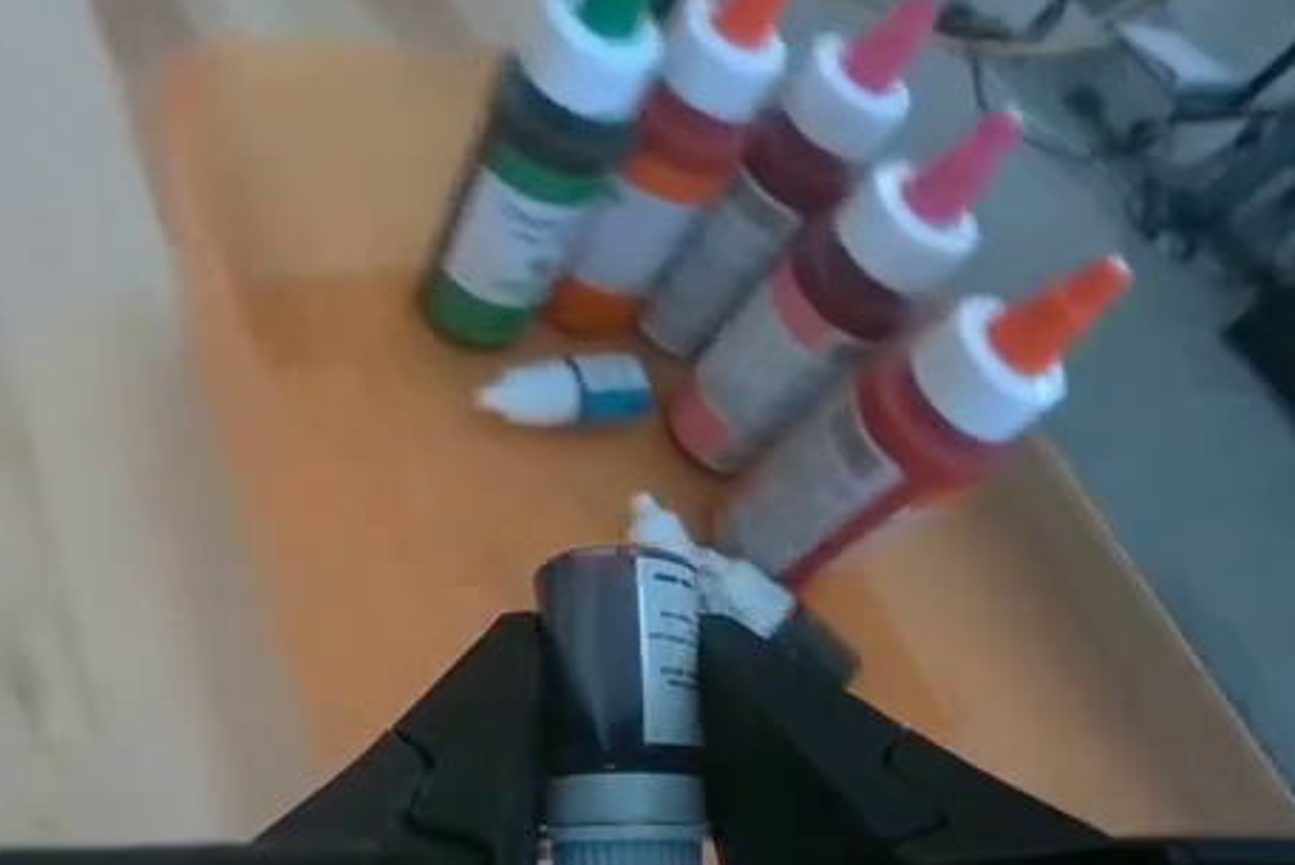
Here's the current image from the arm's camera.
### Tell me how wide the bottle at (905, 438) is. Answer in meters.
about 0.032 meters

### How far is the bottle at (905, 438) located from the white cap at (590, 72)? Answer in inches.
about 4.0 inches

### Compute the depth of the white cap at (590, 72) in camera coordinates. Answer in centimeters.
about 19.1 centimeters

